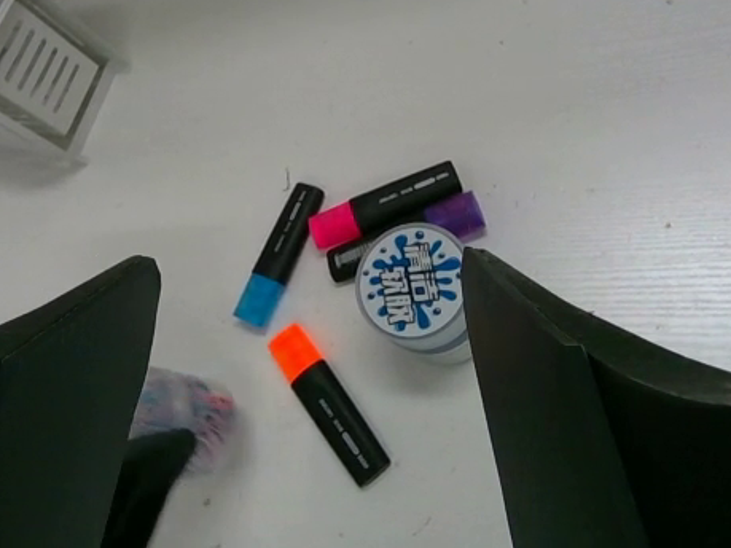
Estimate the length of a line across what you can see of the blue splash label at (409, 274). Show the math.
Actual span ≈ 5.9 cm
Edge pixels: (409, 225), (409, 338)
Span in the image = 338 - 225 = 113 px
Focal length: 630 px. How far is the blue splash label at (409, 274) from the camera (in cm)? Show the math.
Depth = focal length × actual span / span in the image = 630 × 5.9 / 113 = 32.9 cm
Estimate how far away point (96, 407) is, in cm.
11.0
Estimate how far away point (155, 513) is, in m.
0.30
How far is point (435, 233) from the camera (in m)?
0.33
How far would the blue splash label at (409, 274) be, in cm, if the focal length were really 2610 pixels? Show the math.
Depth = focal length × actual span / span in the image = 2610 × 5.9 / 113 = 136.3 cm
